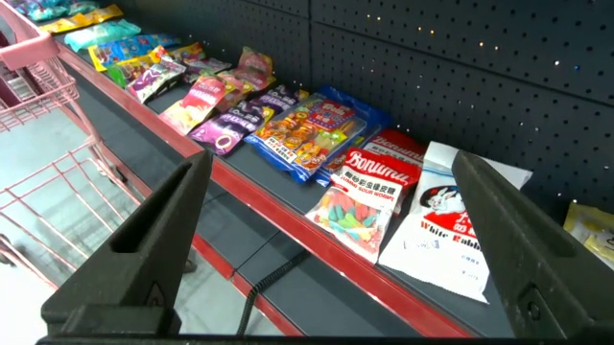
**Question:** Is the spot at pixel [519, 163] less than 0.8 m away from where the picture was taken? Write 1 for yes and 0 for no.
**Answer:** 1

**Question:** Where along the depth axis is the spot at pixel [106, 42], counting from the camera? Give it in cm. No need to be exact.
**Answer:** 99 cm

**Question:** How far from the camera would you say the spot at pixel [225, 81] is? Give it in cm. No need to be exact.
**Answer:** 73 cm

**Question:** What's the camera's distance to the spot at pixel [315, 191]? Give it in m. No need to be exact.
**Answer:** 0.53 m

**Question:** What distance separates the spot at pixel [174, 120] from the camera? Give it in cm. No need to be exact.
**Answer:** 69 cm

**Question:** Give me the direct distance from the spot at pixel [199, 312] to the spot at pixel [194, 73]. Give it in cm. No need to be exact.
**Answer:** 68 cm

